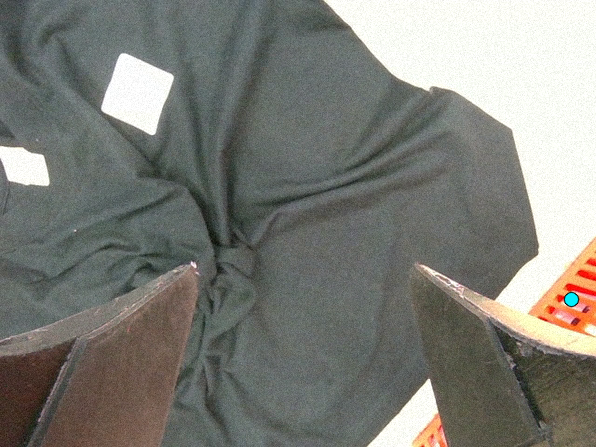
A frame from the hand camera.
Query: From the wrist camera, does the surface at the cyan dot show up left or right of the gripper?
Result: Right.
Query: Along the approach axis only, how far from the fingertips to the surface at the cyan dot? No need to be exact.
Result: 0.09 metres.
